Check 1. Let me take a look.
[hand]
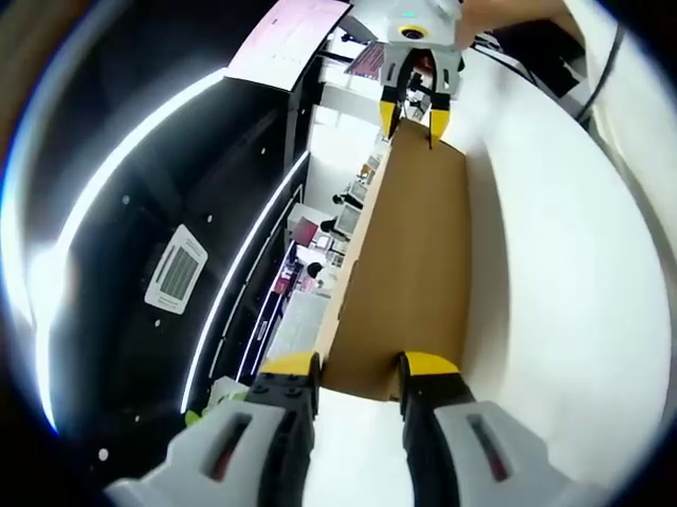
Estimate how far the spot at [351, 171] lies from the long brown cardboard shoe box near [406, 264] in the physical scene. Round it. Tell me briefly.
Around 5.8 m.
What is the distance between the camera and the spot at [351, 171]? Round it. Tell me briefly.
Depth: 5.5 m.
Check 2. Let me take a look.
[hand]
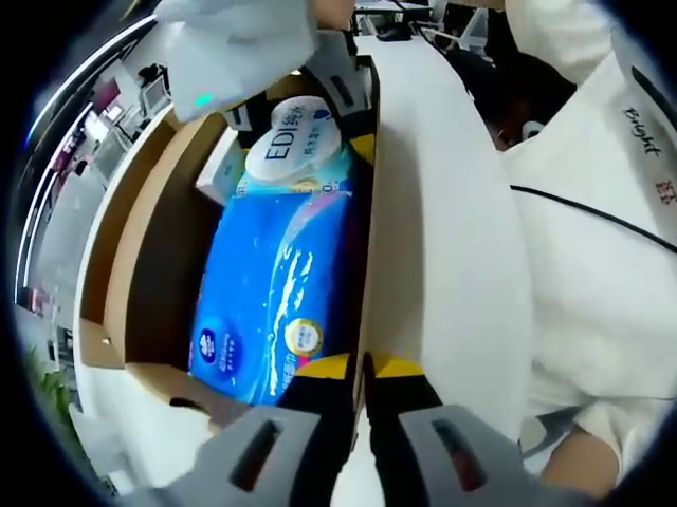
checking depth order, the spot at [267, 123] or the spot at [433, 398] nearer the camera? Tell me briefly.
The spot at [433, 398] is the nearer one.
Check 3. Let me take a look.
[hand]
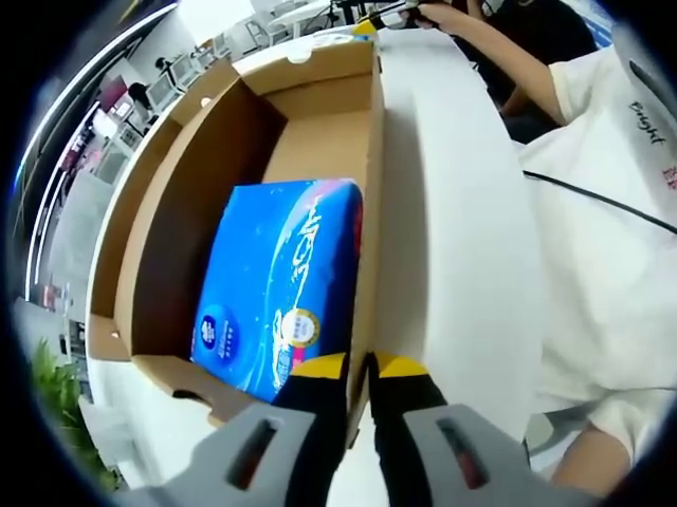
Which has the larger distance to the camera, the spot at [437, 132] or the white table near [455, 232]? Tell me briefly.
The spot at [437, 132], it's more distant.
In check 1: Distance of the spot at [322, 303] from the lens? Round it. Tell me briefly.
Somewhere near 1.2 m.
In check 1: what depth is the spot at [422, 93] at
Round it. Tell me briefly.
The spot at [422, 93] sits about 0.8 m away.
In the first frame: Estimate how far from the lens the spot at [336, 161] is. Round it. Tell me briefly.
About 5.3 m.
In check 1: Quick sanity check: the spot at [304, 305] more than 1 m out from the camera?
Yes
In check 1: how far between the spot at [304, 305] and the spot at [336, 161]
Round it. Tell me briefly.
Estimated: 4.9 m.
